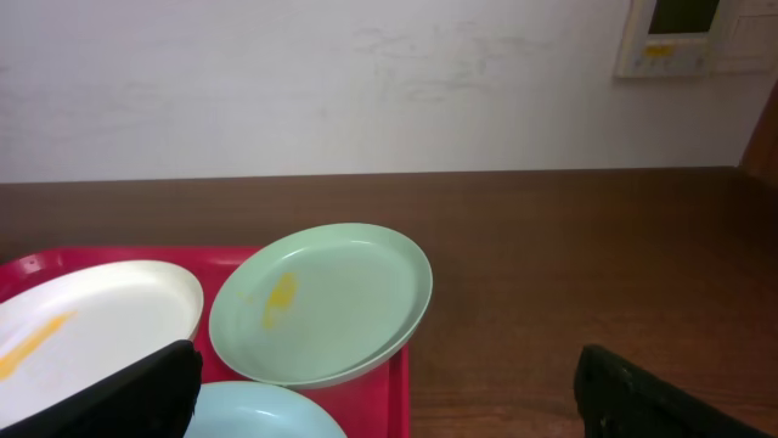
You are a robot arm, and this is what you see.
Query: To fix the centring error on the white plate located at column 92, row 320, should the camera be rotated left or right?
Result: left
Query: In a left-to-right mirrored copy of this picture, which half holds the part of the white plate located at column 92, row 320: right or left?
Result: right
